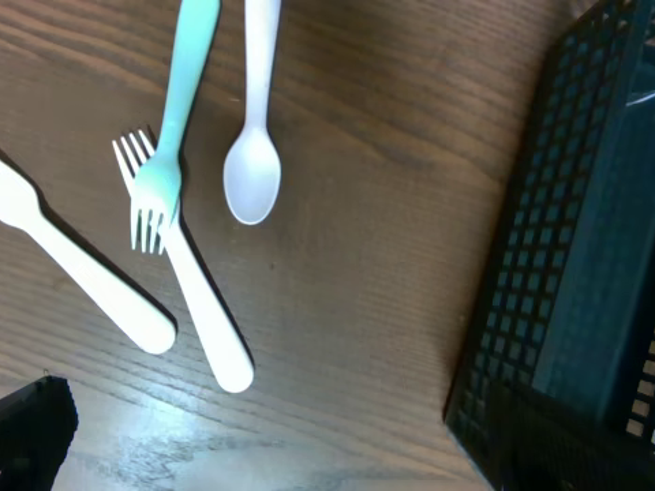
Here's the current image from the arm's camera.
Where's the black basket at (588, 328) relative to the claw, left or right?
right
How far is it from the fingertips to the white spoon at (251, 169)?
approximately 18.1 centimetres
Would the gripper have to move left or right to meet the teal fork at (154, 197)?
left
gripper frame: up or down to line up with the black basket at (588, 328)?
down
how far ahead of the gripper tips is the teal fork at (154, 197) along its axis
approximately 16.1 centimetres
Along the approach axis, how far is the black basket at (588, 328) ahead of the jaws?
approximately 15.8 centimetres
